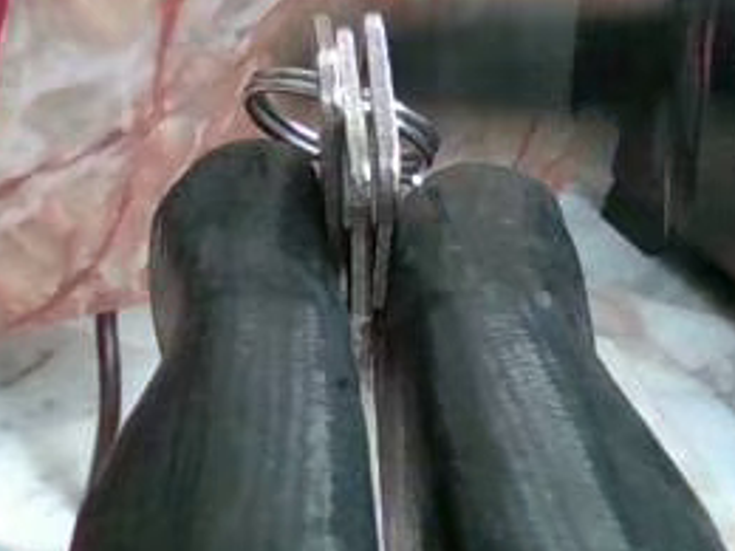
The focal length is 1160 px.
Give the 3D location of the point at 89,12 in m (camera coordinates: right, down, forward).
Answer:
(-0.194, -0.183, 0.767)

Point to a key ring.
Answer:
(334, 108)

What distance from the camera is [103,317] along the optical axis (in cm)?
104.2

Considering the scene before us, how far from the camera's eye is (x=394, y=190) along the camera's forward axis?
0.093 meters

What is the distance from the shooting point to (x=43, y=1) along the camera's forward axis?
2.408 ft

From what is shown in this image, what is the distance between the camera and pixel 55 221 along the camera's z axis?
0.860 meters

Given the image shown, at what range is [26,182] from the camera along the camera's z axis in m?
0.818

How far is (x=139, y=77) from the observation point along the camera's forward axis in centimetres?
83.6

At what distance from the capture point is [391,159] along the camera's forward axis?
0.302 ft

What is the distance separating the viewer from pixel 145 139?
87.7 centimetres

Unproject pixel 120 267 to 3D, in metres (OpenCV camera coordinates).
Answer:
(-0.208, -0.008, 0.945)

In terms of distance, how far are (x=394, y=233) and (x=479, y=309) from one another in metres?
0.017
